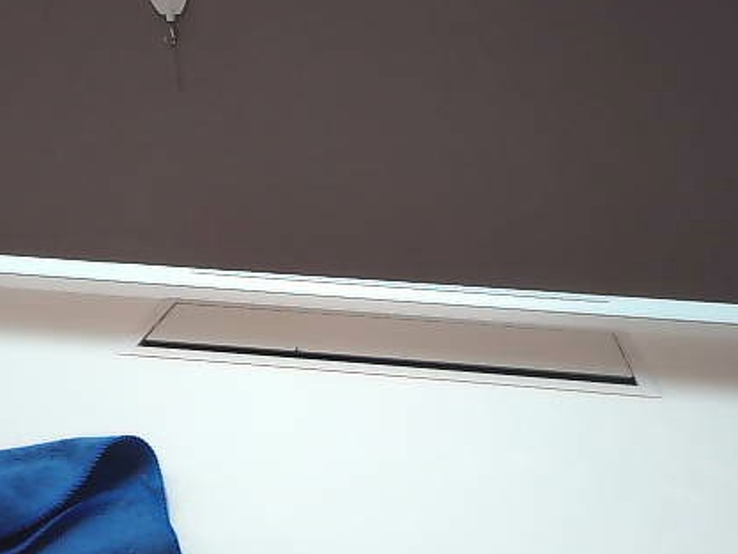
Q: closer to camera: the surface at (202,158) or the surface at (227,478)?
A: the surface at (227,478)
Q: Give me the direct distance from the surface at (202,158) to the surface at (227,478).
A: 32.5 centimetres
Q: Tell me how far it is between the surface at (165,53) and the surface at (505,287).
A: 34.7 centimetres
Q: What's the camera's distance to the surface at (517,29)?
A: 62.7 centimetres
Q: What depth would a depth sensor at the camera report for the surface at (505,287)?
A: 70.5 centimetres
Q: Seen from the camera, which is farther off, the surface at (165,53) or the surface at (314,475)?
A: the surface at (165,53)
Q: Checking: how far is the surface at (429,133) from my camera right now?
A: 66.2 centimetres
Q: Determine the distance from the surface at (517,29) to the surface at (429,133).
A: 10.4 centimetres
